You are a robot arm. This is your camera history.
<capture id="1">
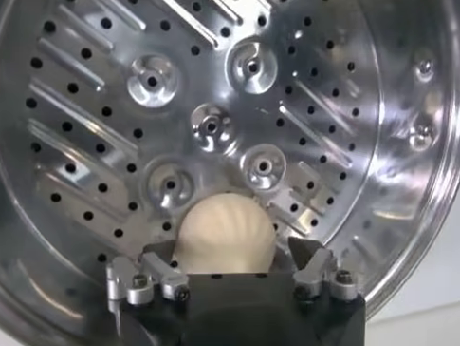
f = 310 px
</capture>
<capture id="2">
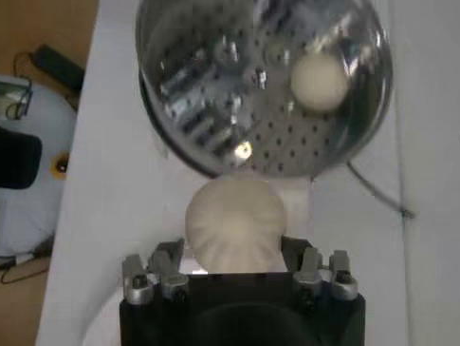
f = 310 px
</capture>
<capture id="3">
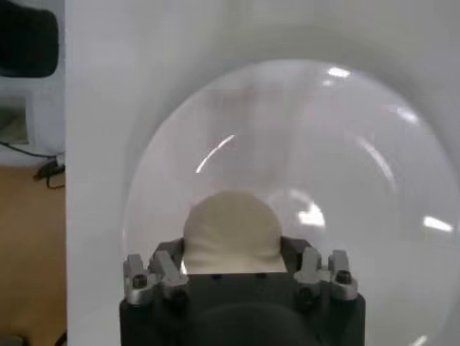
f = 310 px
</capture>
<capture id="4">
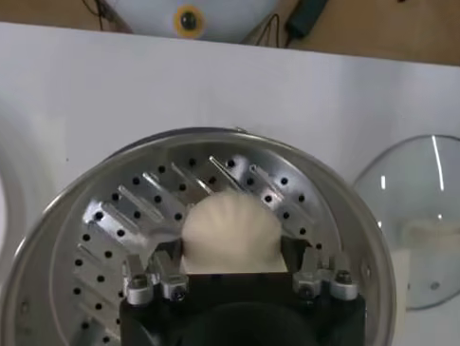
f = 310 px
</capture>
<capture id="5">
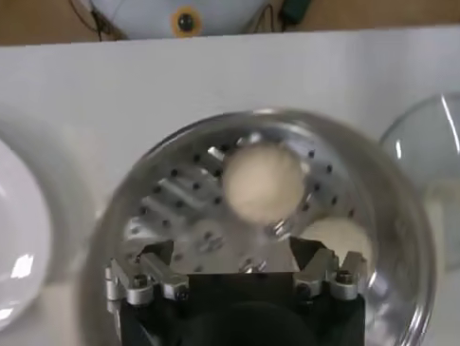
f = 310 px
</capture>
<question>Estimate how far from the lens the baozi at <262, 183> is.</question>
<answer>Around 259 millimetres.</answer>
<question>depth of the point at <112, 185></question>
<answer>Around 432 millimetres.</answer>
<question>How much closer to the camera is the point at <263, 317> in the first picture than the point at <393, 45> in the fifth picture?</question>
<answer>327 millimetres.</answer>
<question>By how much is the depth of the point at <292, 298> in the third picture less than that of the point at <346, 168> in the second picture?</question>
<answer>436 millimetres.</answer>
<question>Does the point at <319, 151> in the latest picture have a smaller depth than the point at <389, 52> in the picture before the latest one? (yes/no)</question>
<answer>Yes.</answer>
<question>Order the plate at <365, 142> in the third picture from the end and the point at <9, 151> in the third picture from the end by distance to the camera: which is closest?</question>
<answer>The plate at <365, 142> in the third picture from the end.</answer>
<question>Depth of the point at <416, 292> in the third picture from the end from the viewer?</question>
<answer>Around 306 millimetres.</answer>
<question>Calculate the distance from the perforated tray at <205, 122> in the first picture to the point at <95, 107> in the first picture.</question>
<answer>Around 75 millimetres.</answer>
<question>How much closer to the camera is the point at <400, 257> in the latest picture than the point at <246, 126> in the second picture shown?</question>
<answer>100 millimetres.</answer>
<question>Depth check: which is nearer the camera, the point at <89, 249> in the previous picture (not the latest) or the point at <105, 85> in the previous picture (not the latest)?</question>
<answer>The point at <89, 249> in the previous picture (not the latest).</answer>
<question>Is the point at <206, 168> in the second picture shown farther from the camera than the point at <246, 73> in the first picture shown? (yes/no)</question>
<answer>Yes.</answer>
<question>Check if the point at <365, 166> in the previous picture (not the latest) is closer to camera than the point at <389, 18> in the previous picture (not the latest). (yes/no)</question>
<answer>Yes.</answer>
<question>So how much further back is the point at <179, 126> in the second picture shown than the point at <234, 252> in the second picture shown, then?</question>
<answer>Around 148 millimetres.</answer>
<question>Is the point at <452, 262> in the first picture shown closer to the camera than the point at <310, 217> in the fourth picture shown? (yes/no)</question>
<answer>No.</answer>
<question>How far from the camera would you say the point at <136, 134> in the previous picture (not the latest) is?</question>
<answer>Around 410 millimetres.</answer>
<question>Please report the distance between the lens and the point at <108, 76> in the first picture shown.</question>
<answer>Around 203 millimetres.</answer>
